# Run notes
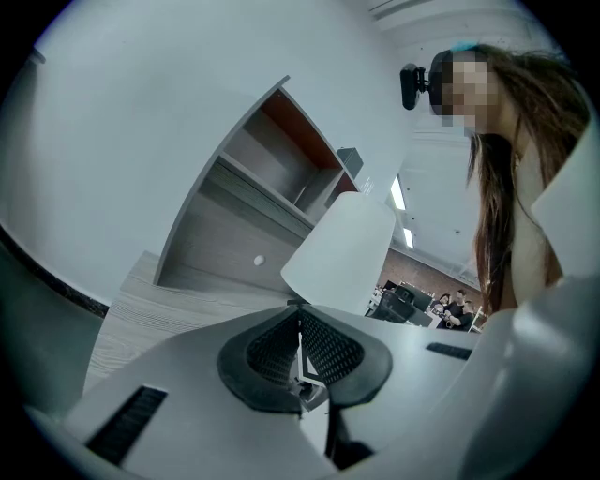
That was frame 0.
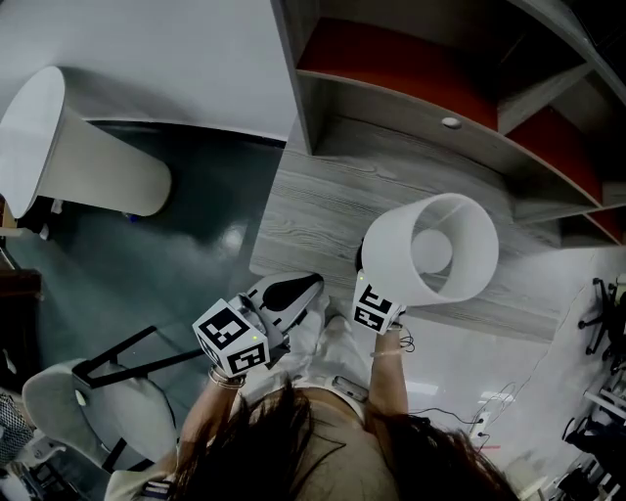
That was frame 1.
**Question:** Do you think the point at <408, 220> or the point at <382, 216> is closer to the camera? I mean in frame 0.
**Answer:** the point at <382, 216>

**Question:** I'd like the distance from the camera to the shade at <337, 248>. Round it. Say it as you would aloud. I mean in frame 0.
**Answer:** eighteen centimetres

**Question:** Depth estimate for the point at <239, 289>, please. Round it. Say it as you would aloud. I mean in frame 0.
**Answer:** forty-six centimetres

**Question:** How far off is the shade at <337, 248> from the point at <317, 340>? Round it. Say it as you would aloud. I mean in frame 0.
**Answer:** twelve centimetres

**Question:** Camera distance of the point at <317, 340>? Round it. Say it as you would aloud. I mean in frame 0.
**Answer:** eight centimetres

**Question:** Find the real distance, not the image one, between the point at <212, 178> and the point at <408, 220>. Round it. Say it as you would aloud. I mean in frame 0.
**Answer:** four hundred twenty-nine centimetres

